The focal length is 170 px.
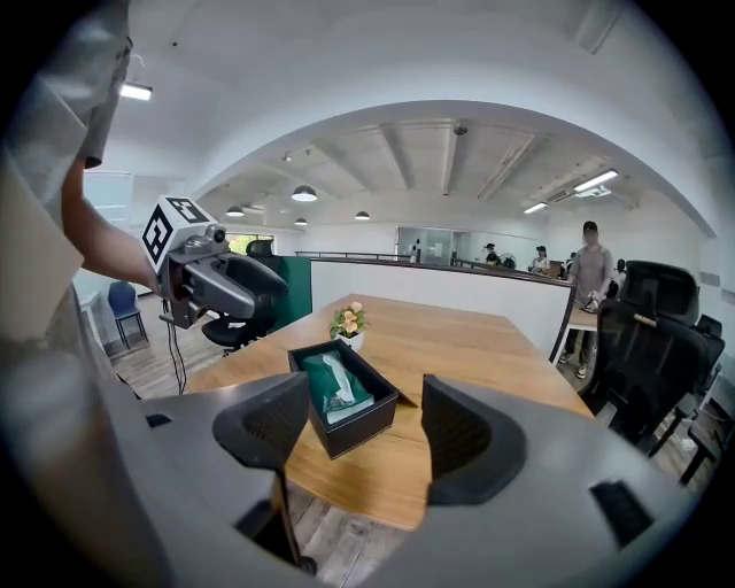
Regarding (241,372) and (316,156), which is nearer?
(241,372)

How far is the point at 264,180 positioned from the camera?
4331 mm

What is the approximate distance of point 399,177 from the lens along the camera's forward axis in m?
4.62

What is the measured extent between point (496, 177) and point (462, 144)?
1581 millimetres

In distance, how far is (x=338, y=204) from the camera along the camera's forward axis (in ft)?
20.03

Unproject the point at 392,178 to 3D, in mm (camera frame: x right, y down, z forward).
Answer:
(650, -3394, 4737)

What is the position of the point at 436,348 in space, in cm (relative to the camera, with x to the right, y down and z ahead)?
(22.8, 20.1, 56.1)

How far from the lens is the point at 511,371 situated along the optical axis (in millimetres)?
418

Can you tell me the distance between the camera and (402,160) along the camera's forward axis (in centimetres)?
387.0

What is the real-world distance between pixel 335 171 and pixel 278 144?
342.3cm

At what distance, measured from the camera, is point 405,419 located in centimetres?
29.2

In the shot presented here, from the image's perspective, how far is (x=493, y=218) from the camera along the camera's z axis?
189.29 inches

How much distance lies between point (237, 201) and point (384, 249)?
541.8 cm

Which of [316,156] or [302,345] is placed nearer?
[302,345]

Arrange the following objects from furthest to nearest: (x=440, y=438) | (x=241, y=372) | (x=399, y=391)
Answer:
(x=241, y=372) → (x=399, y=391) → (x=440, y=438)

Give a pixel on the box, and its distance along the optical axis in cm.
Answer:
(343,395), 24.1 cm

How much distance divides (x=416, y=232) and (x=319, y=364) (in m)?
6.05

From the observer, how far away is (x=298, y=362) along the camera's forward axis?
34.3 cm
